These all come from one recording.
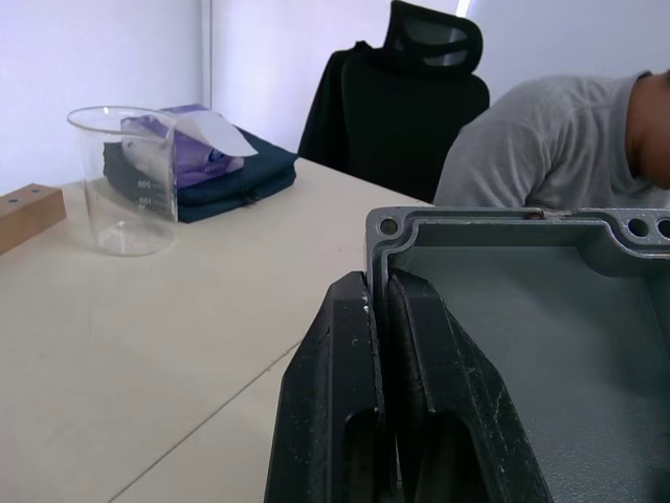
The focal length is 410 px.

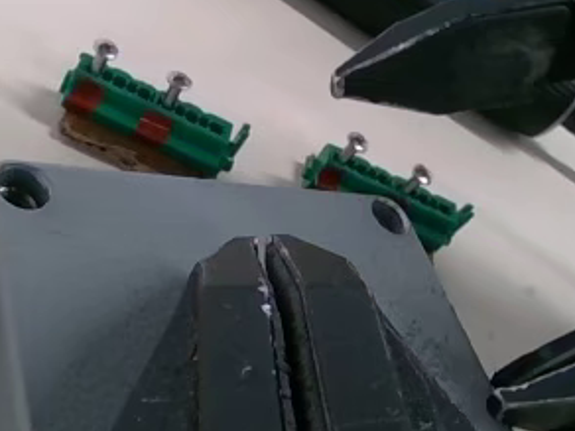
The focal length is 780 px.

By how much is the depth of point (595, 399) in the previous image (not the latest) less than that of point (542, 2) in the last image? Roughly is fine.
80 millimetres

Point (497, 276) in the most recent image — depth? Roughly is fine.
about 258 millimetres

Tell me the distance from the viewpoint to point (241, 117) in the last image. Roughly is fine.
about 242 millimetres

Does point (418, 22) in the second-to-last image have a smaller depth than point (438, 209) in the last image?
nope

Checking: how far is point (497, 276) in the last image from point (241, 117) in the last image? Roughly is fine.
about 96 millimetres

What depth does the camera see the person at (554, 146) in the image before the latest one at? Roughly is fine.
about 702 millimetres

